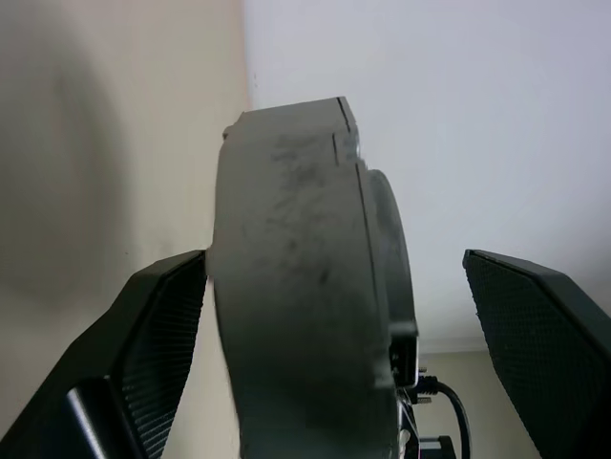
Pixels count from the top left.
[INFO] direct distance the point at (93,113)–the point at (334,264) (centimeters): 14
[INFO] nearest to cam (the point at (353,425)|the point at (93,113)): point at (353,425)
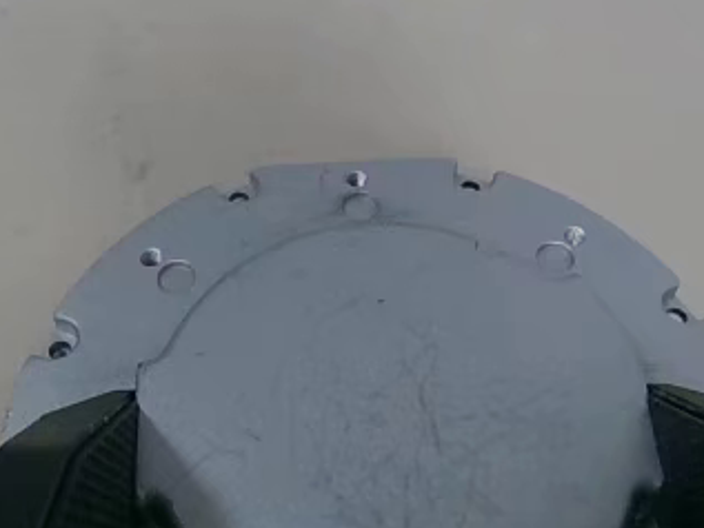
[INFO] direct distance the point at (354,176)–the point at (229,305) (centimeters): 3
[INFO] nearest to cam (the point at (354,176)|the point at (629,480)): point at (629,480)
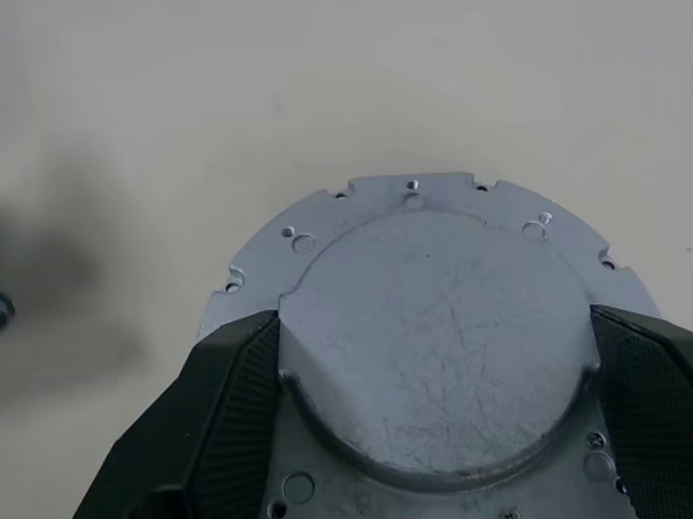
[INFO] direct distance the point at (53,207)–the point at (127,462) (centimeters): 16
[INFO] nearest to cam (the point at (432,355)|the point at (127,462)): point at (127,462)
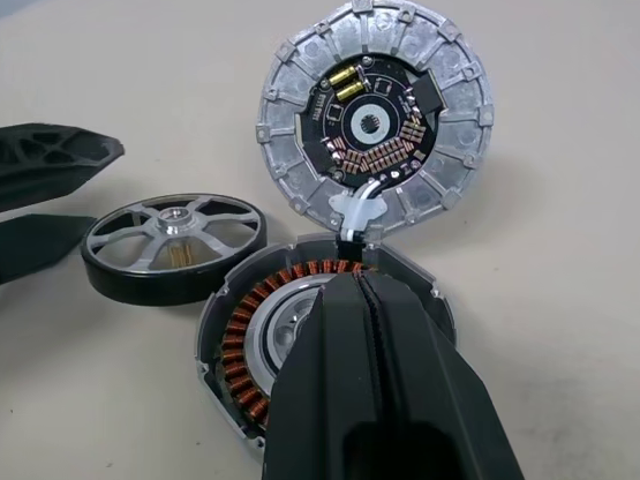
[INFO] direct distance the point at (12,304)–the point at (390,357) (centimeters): 22
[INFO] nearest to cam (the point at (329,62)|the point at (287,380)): point at (287,380)
